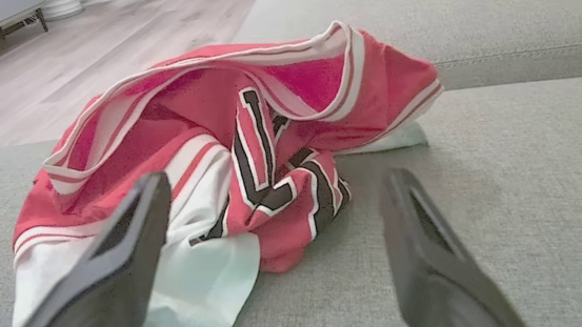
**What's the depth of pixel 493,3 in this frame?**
around 0.641 metres

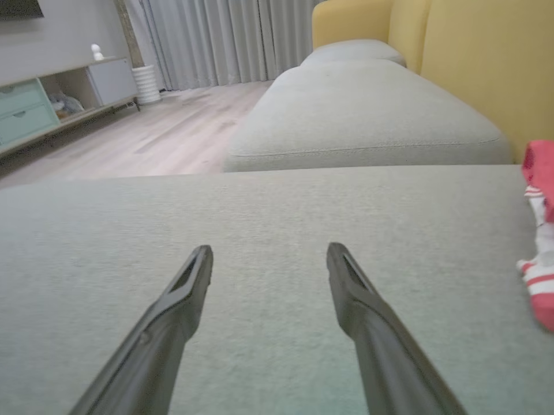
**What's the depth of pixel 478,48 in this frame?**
around 0.728 metres

